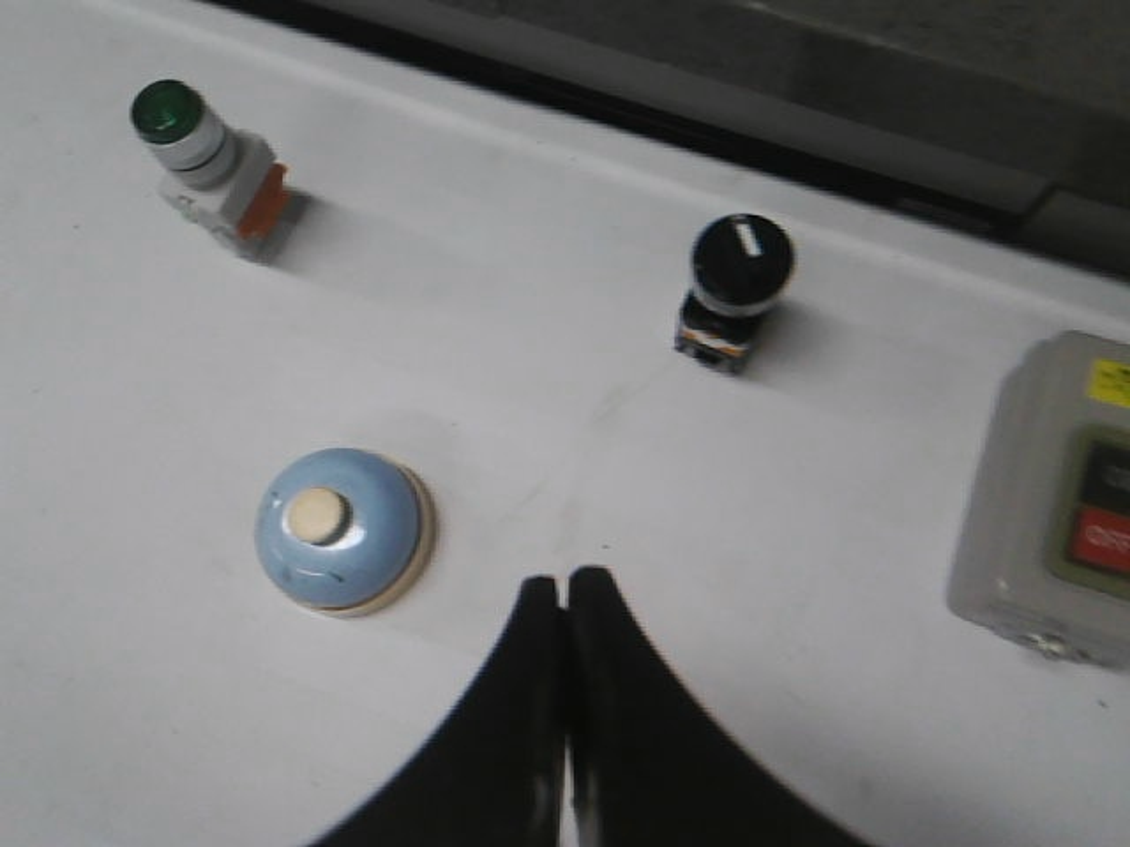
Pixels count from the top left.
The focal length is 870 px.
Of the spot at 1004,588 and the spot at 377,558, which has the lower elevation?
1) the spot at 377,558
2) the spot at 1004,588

1) the spot at 377,558

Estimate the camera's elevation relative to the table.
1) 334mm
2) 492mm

1) 334mm

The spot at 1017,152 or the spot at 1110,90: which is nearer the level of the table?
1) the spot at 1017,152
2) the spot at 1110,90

1) the spot at 1017,152

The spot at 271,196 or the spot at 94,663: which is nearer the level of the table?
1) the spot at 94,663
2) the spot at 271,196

1) the spot at 94,663

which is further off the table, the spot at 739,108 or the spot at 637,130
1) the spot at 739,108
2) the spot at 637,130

1) the spot at 739,108

